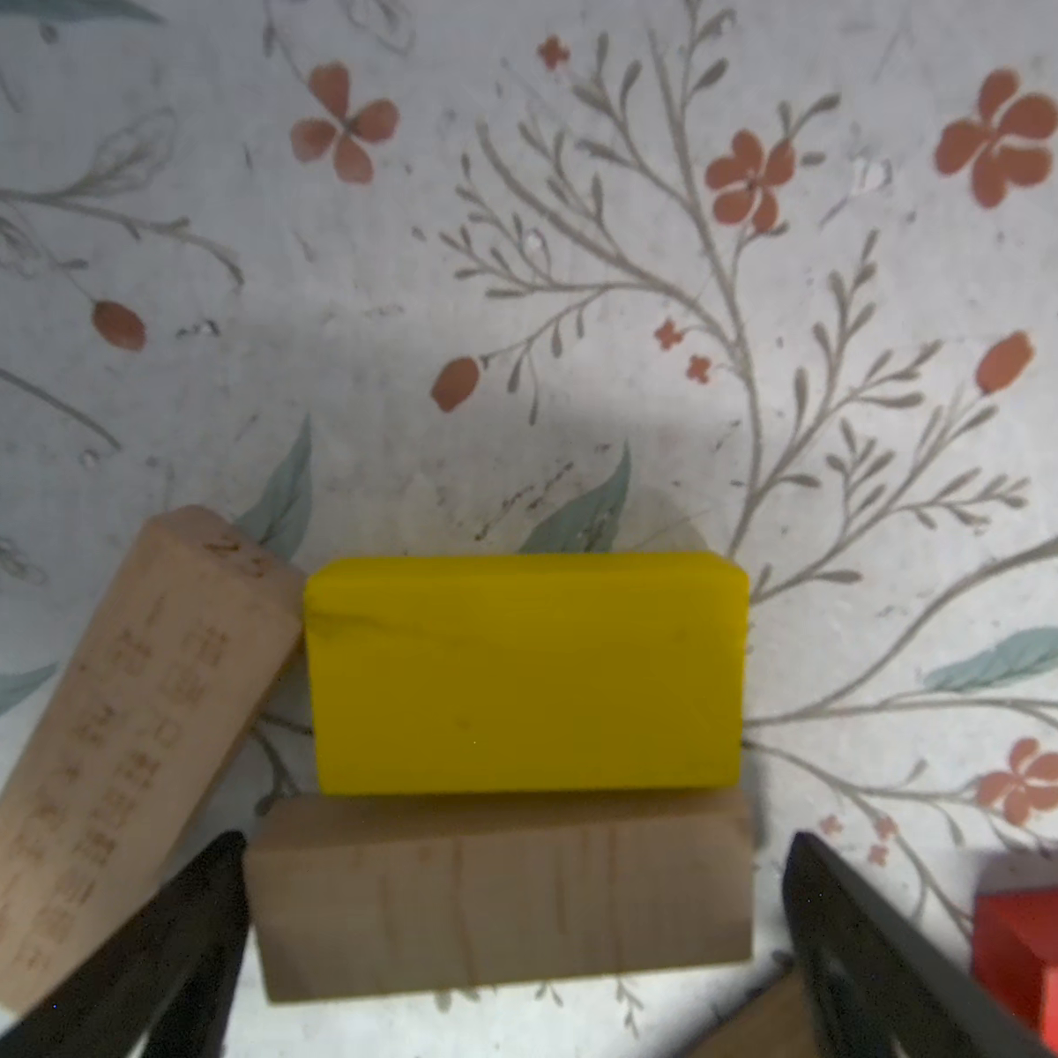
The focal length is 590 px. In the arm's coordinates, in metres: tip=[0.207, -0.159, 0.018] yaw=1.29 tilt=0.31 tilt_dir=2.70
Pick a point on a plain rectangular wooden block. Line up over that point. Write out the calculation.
Plain rectangular wooden block: pixel (498, 917)
Spot straight below the gripper: (515, 863)
Offset right in the image ~ -0.003 m
Offset up in the image ~ -0.001 m
Image right, in the arm's axes = (cos(yaw), sin(yaw)) = (cos(1.29), sin(1.29)) = (0.277, 0.961)
Image up, in the arm's axes = (-sin(yaw), cos(yaw)) = (-0.961, 0.277)
Move = offset right * image right + offset up * image up = -0.003 * (0.277, 0.961) + (-0.001) * (-0.961, 0.277) = (0.000, -0.003) m
Goal = tip + move = (0.207, -0.159) + (0.000, -0.003) = (0.207, -0.162) m
Length of the move = sqrt(0.000**2 + (-0.003)**2) = 0.003 m
Lined up already (within 0.02 m)? 0.003 < 0.02, so yes
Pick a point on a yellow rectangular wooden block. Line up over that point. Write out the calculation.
Yellow rectangular wooden block: pixel (526, 674)
Spot straight below the gripper: (515, 863)
Offset right in the image ~ 0.001 m
Offset up in the image ~ 0.035 m
Image right, in the arm's axes = (cos(yaw), sin(yaw)) = (cos(1.29), sin(1.29)) = (0.277, 0.961)
Image up, in the arm's axes = (-sin(yaw), cos(yaw)) = (-0.961, 0.277)
Move = offset right * image right + offset up * image up = 0.001 * (0.277, 0.961) + 0.035 * (-0.961, 0.277) = (-0.033, 0.011) m
Goal = tip + move = (0.207, -0.159) + (-0.033, 0.011) = (0.174, -0.148) m
Length of the move = sqrt((-0.033)**2 + 0.011**2) = 0.035 m
Lined up already (within 0.02 m)? 0.035 >= 0.02, so no
